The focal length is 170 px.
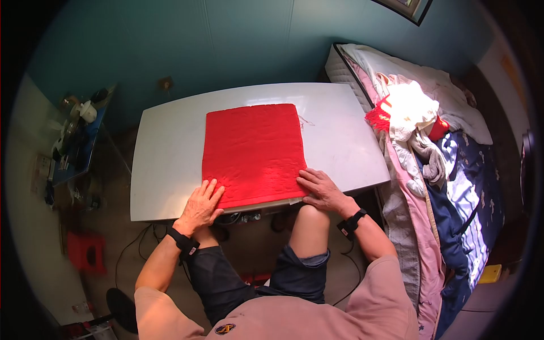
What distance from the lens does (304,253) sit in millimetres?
448

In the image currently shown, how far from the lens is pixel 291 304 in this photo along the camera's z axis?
0.31 m

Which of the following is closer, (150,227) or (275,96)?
(150,227)

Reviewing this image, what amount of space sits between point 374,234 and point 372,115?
47.3 centimetres

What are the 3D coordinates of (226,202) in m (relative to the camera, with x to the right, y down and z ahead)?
(-0.123, 0.084, 0.489)

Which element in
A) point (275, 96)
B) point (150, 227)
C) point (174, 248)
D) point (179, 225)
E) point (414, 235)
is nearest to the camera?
point (174, 248)

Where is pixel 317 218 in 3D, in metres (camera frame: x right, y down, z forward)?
(0.139, 0.129, 0.470)

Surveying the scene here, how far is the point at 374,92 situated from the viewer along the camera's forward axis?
0.57 m

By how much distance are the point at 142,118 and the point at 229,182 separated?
514mm

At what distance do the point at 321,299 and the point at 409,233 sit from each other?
0.39 m

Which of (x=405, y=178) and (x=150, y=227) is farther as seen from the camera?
(x=150, y=227)

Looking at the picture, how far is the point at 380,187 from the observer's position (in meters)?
0.63

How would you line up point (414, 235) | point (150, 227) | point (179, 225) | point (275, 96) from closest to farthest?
point (179, 225), point (414, 235), point (150, 227), point (275, 96)

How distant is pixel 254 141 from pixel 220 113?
0.556ft

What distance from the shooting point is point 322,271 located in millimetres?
444

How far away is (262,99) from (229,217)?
121.8 cm

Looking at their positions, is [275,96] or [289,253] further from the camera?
[275,96]

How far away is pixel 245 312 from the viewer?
30.0 centimetres

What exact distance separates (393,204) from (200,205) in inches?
26.30

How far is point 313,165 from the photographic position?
1.810 feet

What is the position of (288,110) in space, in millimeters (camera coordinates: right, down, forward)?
(71, -225, 598)

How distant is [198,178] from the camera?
517mm

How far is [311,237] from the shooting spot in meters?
0.46
